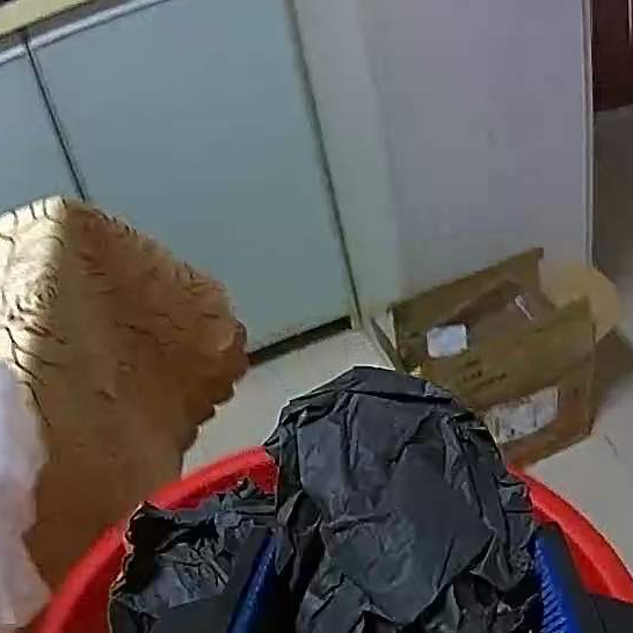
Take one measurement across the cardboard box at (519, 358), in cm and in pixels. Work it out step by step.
True size ≈ 29.5 cm
Endpoints: (481, 270), (558, 448)
Size in pixels = √((558 − 481)² + (448 − 270)²) = 194 px
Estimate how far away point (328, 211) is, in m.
1.192
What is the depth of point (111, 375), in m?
0.449
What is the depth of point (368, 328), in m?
1.337
